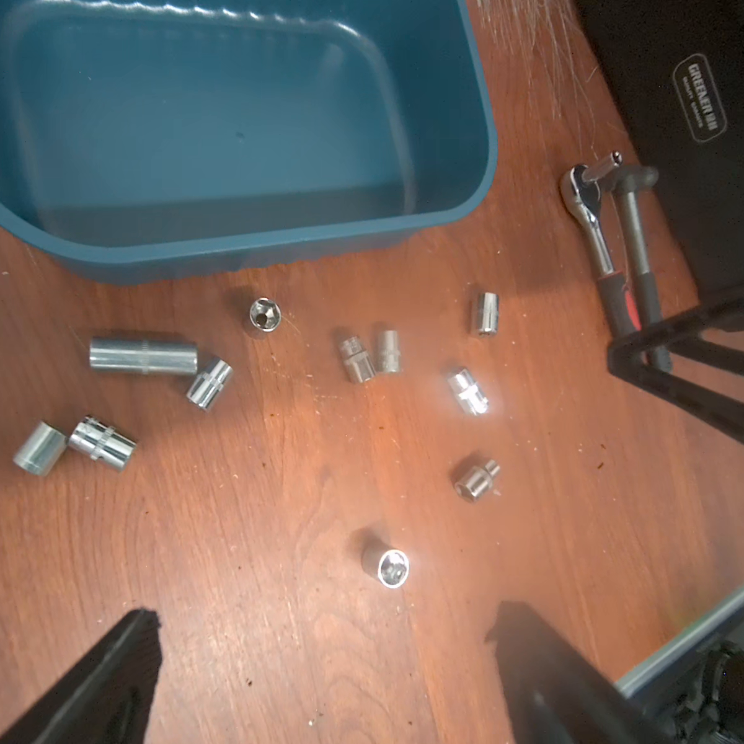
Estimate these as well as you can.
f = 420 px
If the hand sits mid-frame, which side of it, right or left, has less room to spare because of the ratchet handle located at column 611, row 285? -> right
If I slice the image with a vertical cut through the gripper, which piece, right or left, would contain the ratchet handle? -> right
